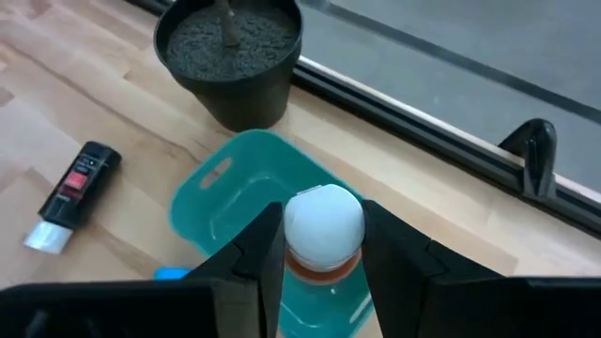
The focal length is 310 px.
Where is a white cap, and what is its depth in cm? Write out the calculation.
Position in the image: (47, 239)
Edges: (43, 250), (52, 224)
Span in the image = √((52 - 43)² + (250 - 224)²) = 28 px
Physical span ≈ 2.2 cm
Distance from the camera = focal length × physical span / span in the image = 310 × 2.2 / 28 = 24.4 cm
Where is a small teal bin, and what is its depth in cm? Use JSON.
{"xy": [269, 172], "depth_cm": 27.9}
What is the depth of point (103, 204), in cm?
28.6
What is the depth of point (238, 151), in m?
0.244
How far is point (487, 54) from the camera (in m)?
1.520
